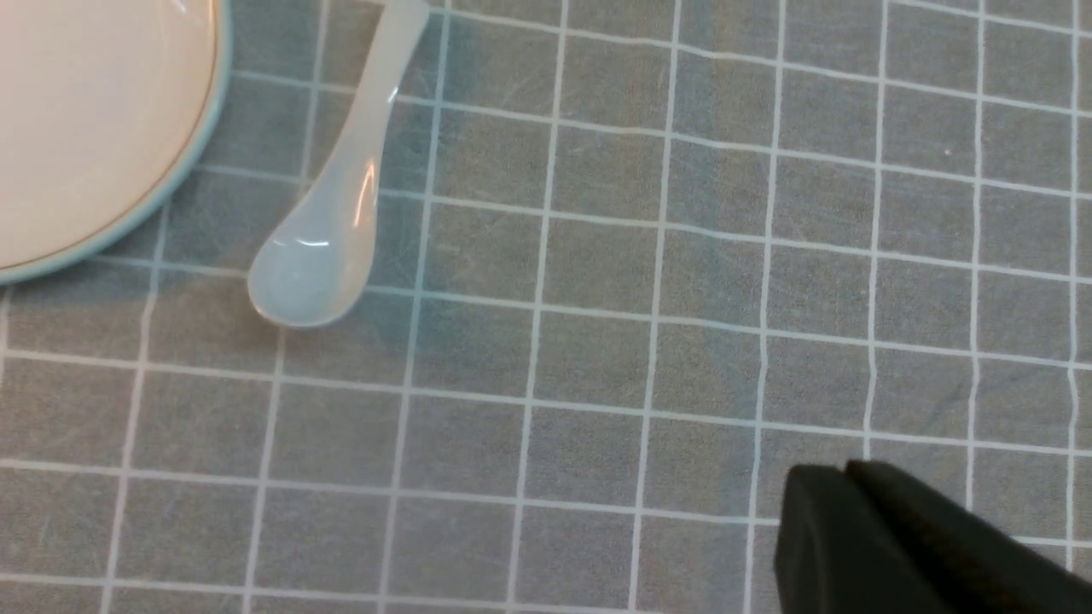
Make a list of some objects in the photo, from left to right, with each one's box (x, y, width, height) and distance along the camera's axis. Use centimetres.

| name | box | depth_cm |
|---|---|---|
| white plate | [0, 0, 230, 284] | 28.9 |
| white spoon | [248, 0, 181, 327] | 28.7 |

